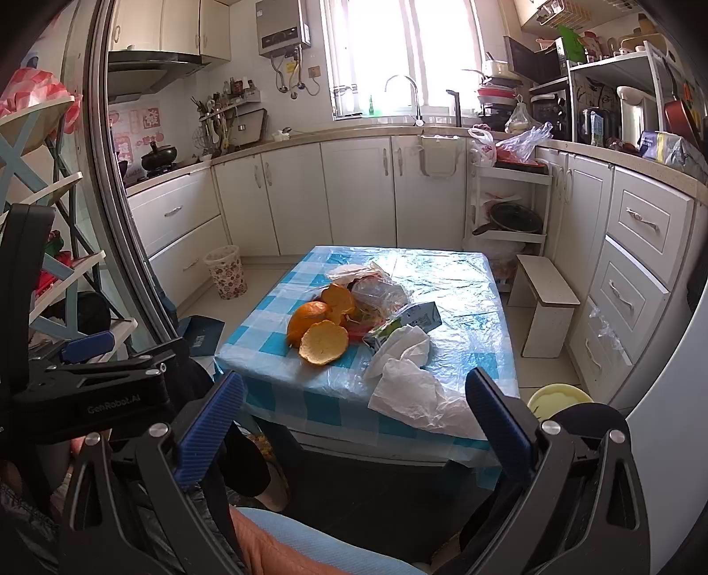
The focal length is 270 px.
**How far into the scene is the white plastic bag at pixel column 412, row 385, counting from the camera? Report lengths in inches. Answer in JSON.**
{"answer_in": 13.1}

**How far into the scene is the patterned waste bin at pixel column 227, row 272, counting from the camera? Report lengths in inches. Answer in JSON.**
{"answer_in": 54.0}

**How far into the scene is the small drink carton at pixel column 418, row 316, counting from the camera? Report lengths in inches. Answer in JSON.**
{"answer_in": 16.3}

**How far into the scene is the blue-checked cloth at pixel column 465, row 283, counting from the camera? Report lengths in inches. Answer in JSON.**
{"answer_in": 22.5}

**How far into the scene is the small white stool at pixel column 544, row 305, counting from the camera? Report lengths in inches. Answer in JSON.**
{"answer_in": 29.3}

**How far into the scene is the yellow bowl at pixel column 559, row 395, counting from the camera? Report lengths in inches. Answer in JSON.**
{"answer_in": 18.8}

